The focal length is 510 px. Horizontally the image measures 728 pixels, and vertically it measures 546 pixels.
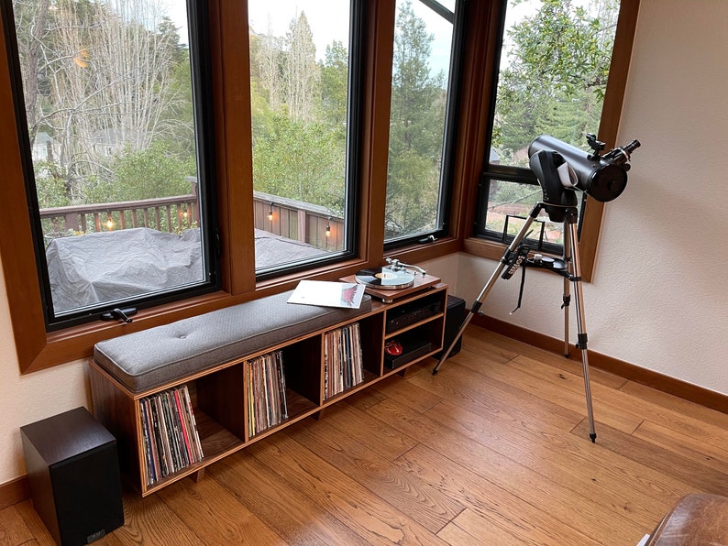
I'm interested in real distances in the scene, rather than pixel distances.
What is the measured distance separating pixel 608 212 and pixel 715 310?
26.5 inches

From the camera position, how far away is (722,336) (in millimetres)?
2439

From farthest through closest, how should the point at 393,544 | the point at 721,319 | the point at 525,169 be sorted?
the point at 525,169, the point at 721,319, the point at 393,544

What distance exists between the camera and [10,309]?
5.28 ft

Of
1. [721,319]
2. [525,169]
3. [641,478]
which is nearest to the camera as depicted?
[641,478]

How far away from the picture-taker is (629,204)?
2598 millimetres

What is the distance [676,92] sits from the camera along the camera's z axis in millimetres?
2367

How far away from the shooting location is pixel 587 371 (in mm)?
2182

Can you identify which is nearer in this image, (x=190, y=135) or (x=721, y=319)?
(x=190, y=135)

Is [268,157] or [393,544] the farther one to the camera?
[268,157]

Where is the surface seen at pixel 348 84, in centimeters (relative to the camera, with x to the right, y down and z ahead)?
(-7, -93, 254)

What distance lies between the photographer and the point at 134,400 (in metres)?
1.57

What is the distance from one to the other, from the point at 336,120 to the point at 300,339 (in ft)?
3.78

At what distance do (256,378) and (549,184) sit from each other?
4.78ft

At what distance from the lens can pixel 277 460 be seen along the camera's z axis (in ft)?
6.66

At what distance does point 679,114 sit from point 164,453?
261 centimetres

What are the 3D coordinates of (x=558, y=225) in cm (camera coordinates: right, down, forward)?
(113, -27, 298)

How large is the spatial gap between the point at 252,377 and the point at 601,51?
234 cm

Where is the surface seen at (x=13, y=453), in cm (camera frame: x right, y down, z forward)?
(-118, 60, 172)

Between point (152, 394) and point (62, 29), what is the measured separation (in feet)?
3.95

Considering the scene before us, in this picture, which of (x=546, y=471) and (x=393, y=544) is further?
(x=546, y=471)

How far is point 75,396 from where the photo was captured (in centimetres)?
183

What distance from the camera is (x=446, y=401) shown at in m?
2.48
